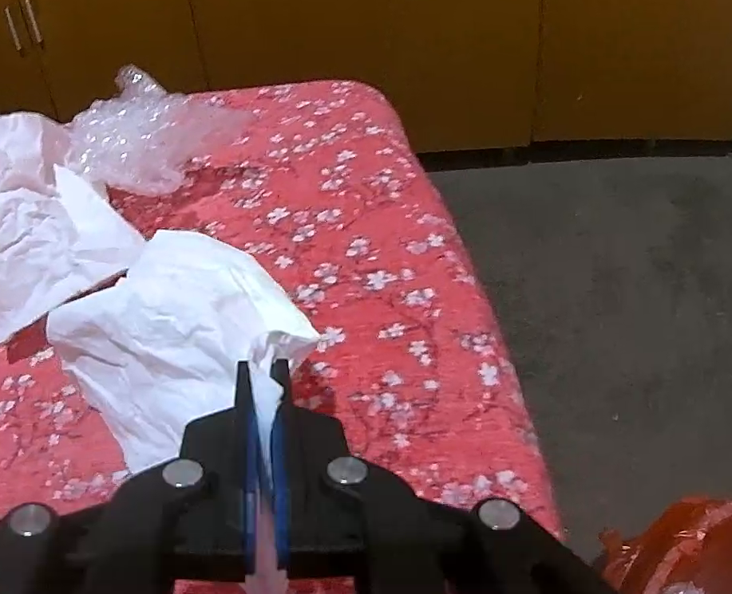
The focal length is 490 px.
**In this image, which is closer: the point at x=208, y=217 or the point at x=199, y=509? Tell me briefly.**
The nearer one is the point at x=199, y=509.

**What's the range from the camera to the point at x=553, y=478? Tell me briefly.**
Around 64.6 cm.

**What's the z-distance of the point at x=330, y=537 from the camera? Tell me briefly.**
Estimated at 7.1 cm.

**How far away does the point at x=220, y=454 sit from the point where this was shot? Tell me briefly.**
Roughly 8.8 cm from the viewpoint.

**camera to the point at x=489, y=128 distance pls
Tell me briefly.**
Approximately 111.3 cm.

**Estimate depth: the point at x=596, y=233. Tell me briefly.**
Somewhere near 102.1 cm.

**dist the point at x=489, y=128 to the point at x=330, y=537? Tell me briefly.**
Straight line: 117.2 cm.

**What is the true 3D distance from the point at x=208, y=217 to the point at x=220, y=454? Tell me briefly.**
roughly 19.1 cm

